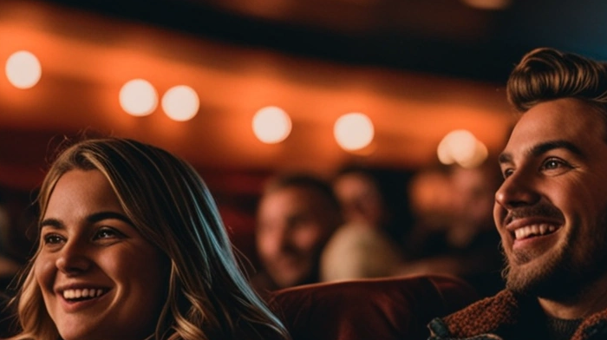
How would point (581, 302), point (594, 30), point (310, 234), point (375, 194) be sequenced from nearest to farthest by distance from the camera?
point (581, 302)
point (310, 234)
point (375, 194)
point (594, 30)

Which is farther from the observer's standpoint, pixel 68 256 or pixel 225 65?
pixel 225 65

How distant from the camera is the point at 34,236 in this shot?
6.93 ft

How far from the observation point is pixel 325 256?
358 centimetres

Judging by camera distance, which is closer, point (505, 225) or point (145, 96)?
point (505, 225)

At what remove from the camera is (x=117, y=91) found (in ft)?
22.8

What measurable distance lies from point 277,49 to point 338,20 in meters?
0.43

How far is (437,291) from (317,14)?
539cm

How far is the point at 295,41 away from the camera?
730 centimetres

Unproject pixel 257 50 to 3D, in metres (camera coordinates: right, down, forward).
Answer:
(-0.28, -0.74, 7.22)

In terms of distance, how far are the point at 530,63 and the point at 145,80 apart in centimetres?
543

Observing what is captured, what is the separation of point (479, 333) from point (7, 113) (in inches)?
215

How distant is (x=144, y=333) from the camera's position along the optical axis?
5.81ft

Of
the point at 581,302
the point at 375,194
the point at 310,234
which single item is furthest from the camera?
the point at 375,194

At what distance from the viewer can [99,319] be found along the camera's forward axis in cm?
172

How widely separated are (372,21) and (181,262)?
5589mm

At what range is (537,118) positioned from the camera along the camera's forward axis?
5.36 feet

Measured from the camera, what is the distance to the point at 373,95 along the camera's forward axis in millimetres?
7616

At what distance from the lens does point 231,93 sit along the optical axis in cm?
729

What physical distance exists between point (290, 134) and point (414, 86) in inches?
34.8

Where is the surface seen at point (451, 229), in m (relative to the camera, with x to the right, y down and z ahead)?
(0.55, 0.22, 4.22)

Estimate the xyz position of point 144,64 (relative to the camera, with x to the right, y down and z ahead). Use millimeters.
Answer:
(-934, -619, 6924)

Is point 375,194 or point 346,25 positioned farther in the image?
point 346,25
